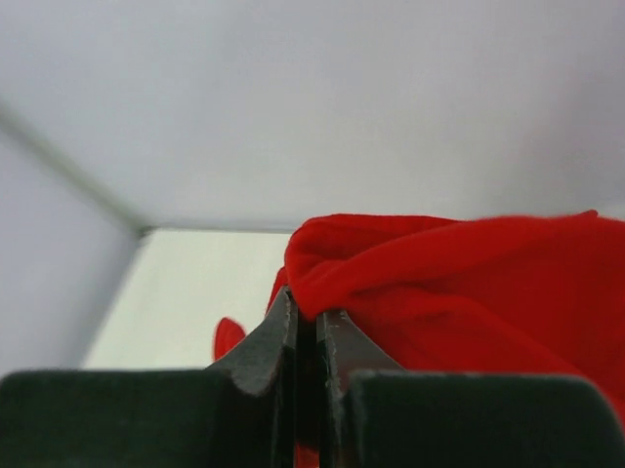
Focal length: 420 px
Prompt: How far away does the spot at [209, 131] sit from the point where this was shot in metres? Digits only.
Response: 0.649

Prompt: How far away from the viewer does the spot at [41, 187] sit in metres? Digits only.
Response: 0.814

Prompt: ok so the spot at [545, 88] and the spot at [130, 64], which one is further away from the camera in this shot
Response: spot at [130, 64]

